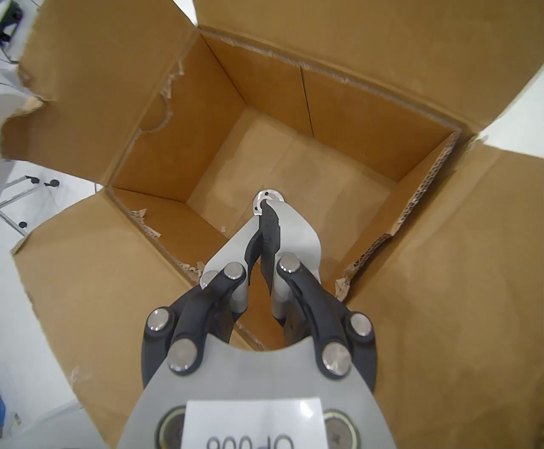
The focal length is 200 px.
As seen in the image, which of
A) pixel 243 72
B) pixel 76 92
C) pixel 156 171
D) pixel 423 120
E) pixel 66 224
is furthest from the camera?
pixel 156 171

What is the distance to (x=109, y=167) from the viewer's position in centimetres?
25.6

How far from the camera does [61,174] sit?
60.69 inches

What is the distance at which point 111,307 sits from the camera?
0.604 ft

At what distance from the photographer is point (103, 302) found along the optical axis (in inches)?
7.31

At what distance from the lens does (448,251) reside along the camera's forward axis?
119mm

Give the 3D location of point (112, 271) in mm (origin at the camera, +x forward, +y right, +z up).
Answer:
(202, -149, -52)

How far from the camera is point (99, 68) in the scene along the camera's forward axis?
19.6cm

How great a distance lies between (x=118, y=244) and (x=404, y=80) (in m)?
0.299

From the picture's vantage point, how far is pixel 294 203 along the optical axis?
33.2 centimetres

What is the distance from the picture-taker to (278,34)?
0.174 metres

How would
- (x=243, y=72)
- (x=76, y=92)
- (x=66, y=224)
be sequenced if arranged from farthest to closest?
(x=243, y=72) → (x=66, y=224) → (x=76, y=92)

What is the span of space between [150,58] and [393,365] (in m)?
0.356

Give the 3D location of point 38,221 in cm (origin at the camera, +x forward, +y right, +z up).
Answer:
(153.4, -177.0, -1.2)

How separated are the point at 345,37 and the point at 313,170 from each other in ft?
0.634

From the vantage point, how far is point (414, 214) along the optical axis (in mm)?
148

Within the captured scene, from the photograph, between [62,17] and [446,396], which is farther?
[62,17]

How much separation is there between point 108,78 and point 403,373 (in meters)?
0.357

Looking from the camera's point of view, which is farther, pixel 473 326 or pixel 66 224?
pixel 66 224

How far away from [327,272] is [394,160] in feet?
0.578

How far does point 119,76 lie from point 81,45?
0.040 metres

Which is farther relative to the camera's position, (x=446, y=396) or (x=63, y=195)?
(x=63, y=195)

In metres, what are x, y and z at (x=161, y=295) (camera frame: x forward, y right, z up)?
(0.193, -0.096, -0.072)
